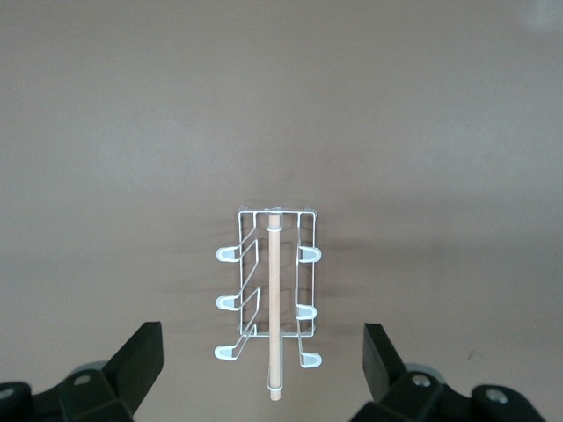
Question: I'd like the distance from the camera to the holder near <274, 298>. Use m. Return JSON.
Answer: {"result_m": 0.436}

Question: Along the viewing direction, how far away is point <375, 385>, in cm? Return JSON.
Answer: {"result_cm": 13.0}

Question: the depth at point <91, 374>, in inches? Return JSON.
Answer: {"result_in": 4.2}

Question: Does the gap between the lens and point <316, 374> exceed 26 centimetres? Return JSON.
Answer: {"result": true}

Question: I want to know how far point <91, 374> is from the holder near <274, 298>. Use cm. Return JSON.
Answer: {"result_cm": 33.8}

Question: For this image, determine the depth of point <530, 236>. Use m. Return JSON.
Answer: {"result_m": 0.603}

